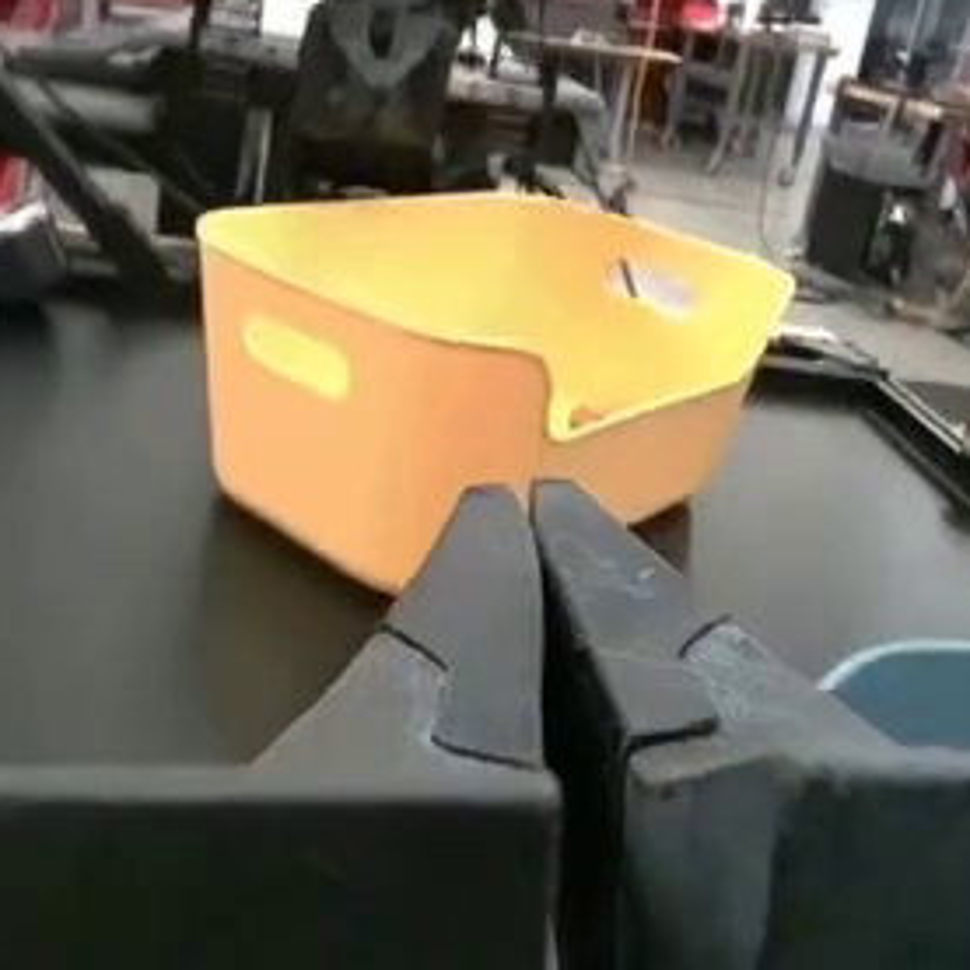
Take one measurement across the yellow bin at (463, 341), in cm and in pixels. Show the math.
Real size: about 25.6 cm
Edge pixels: (211, 405), (749, 373)
Apparent size = sqrt((749 - 211)^2 + (405 - 373)^2) = 539 px
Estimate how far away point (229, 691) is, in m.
0.390
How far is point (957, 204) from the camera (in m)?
3.998
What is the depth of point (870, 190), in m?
4.063
